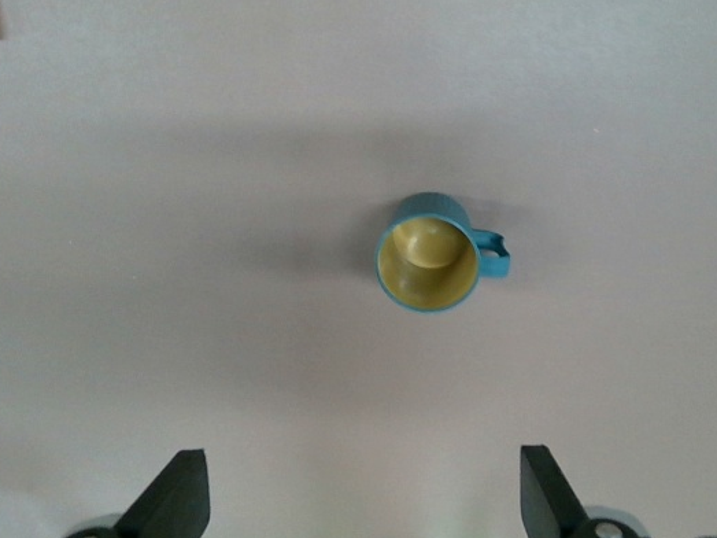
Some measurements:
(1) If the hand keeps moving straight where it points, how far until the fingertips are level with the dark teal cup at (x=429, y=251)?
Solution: ~341mm
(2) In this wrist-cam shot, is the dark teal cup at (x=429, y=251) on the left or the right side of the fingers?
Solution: Right
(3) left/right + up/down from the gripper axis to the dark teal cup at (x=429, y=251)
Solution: Right 42mm, up 31mm
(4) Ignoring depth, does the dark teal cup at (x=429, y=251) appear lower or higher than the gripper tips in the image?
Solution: Higher
